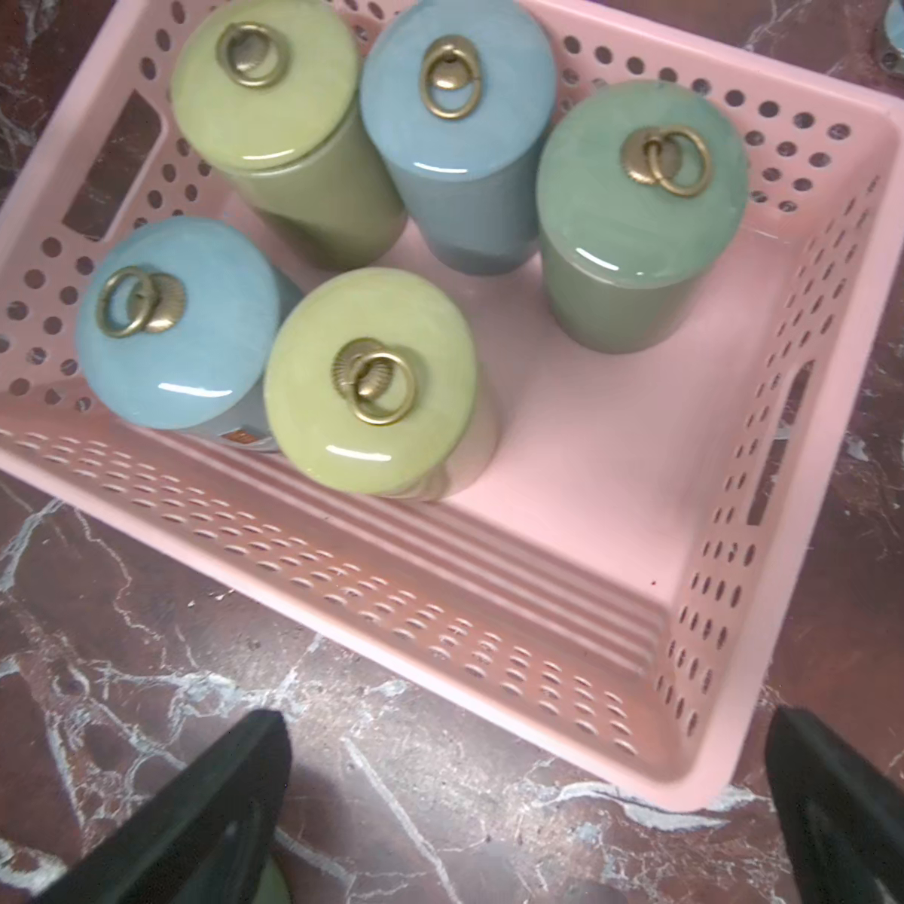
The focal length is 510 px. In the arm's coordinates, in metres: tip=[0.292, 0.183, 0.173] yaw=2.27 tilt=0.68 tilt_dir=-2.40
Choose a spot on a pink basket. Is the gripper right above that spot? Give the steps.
Pink basket: pixel (579, 597)
Going straight down, the gripper lands at: (538, 627)
Offset right in the picture: about 0.021 m
Offset up in the picture: about 0.012 m
Picture right, in the arm's axes = (cos(yaw), sin(yaw)) = (cos(2.27), sin(2.27)) = (-0.644, 0.765)
Picture up, in the arm's axes = (-sin(yaw), cos(yaw)) = (-0.765, -0.644)
Move = offset right * picture right + offset up * picture up = 0.021 * (-0.644, 0.765) + 0.012 * (-0.765, -0.644) = (-0.023, 0.008) m
Goal = tip + move = (0.292, 0.183) + (-0.023, 0.008) = (0.269, 0.191) m
Distance to move = sqrt((-0.023)^2 + 0.008^2) = 0.024 m
Lined up (within 0.02 m)? 0.024 >= 0.02, so no
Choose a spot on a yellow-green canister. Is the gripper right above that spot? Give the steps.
Yellow-green canister: pixel (268, 67)
Going straight down, the gripper lands at: (538, 627)
Offset right in the picture: about -0.103 m
Offset up in the picture: about 0.204 m
Picture right, in the arm's axes = (cos(yaw), sin(yaw)) = (cos(2.27), sin(2.27)) = (-0.644, 0.765)
Picture up, in the arm's axes = (-sin(yaw), cos(yaw)) = (-0.765, -0.644)
Move = offset right * picture right + offset up * picture up = -0.103 * (-0.644, 0.765) + 0.204 * (-0.765, -0.644) = (-0.090, -0.210) m
Goal = tip + move = (0.292, 0.183) + (-0.090, -0.210) = (0.202, -0.027) m
Distance to move = sqrt((-0.090)^2 + (-0.210)^2) = 0.228 m
Lined up (within 0.02 m)? 0.228 >= 0.02, so no
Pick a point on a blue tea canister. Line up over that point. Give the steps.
Blue tea canister: pixel (459, 77)
Going straight down, the gripper lands at: (538, 627)
Offset right in the picture: about -0.028 m
Offset up in the picture: about 0.196 m
Picture right, in the arm's axes = (cos(yaw), sin(yaw)) = (cos(2.27), sin(2.27)) = (-0.644, 0.765)
Picture up, in the arm's axes = (-sin(yaw), cos(yaw)) = (-0.765, -0.644)
Move = offset right * picture right + offset up * picture up = -0.028 * (-0.644, 0.765) + 0.196 * (-0.765, -0.644) = (-0.132, -0.148) m
Goal = tip + move = (0.292, 0.183) + (-0.132, -0.148) = (0.160, 0.035) m
Distance to move = sqrt((-0.132)^2 + (-0.148)^2) = 0.198 m
Lined up before the move (within 0.02 m)? 0.198 >= 0.02, so no
